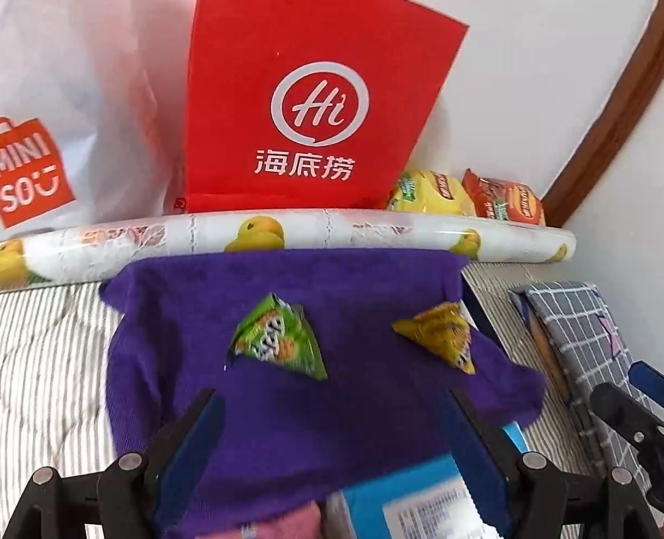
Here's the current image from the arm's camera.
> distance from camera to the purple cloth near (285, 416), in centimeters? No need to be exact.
I'd say 23 cm.
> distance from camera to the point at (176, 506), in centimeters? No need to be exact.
The depth is 6 cm.
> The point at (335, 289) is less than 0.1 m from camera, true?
no
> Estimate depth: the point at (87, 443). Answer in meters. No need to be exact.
It's roughly 0.18 m from the lens.
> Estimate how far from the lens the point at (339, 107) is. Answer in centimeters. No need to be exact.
Around 27 cm.
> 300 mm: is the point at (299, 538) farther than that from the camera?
no
